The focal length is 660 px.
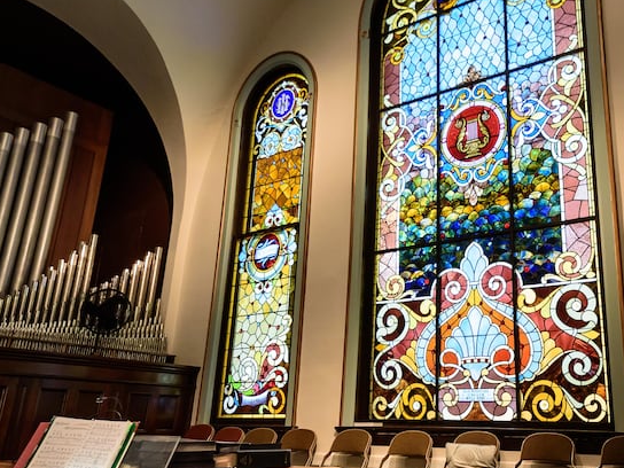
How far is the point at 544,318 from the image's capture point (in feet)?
15.2

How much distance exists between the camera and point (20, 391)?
5367mm

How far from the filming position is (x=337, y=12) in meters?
6.91

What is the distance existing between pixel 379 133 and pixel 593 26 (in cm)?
216

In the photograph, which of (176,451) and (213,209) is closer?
(176,451)

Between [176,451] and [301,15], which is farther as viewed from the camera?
[301,15]

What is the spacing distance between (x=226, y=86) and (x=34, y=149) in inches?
81.1

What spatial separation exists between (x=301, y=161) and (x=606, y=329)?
354 centimetres

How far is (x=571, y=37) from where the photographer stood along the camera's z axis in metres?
5.12

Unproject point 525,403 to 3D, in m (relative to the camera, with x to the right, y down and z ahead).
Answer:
(1.57, 1.21, 4.56)

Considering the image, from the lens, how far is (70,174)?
7379 millimetres

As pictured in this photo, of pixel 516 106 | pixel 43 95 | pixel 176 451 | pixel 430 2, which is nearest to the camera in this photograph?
pixel 176 451

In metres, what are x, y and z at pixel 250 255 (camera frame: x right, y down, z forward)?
(-0.54, 0.20, 6.94)

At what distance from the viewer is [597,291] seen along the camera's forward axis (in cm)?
442

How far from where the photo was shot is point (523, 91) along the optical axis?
5.28 meters

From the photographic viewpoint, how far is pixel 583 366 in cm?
437

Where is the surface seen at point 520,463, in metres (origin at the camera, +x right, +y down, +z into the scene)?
(1.42, 1.52, 4.23)

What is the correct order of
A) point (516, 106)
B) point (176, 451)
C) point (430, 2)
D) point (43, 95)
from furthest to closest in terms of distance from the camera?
point (43, 95)
point (430, 2)
point (516, 106)
point (176, 451)

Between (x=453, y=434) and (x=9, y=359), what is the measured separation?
3.33 m

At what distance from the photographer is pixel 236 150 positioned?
737 cm

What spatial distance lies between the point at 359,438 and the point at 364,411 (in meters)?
0.34

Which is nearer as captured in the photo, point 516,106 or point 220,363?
point 516,106

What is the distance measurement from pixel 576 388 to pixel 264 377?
3019 millimetres
